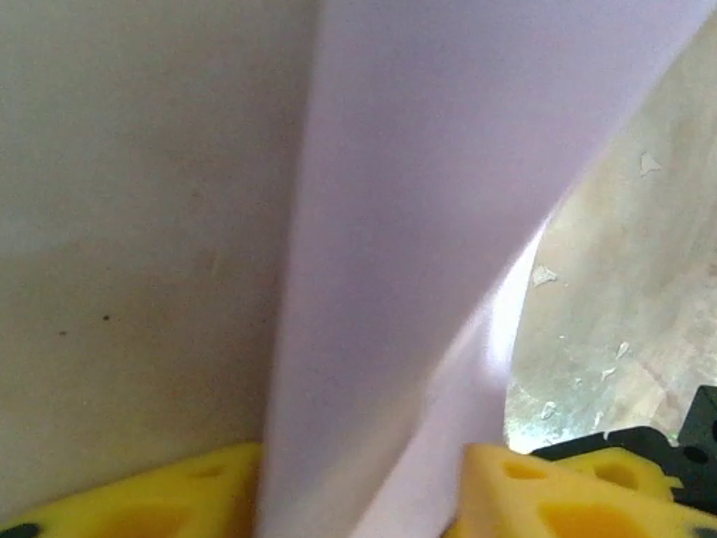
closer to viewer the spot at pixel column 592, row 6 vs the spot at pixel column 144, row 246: the spot at pixel column 144, row 246
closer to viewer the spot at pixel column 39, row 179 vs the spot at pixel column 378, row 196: the spot at pixel column 39, row 179
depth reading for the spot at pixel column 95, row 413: 7 centimeters
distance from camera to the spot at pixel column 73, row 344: 7 centimeters
